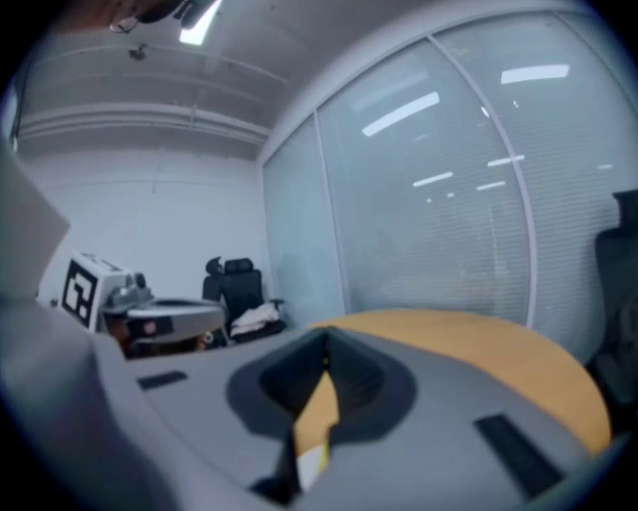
How far away does the spot at pixel <374, 131> sit from the point where this was shot?
Answer:
Roughly 0.78 m from the viewpoint.
Report the depth value at the spot at pixel <213, 253>.
Answer:
The camera is 1.69 m from the spot at pixel <213, 253>.
The spot at pixel <239, 141> or the spot at pixel <343, 240>, which one's closer?
Answer:
Should be the spot at pixel <343, 240>.
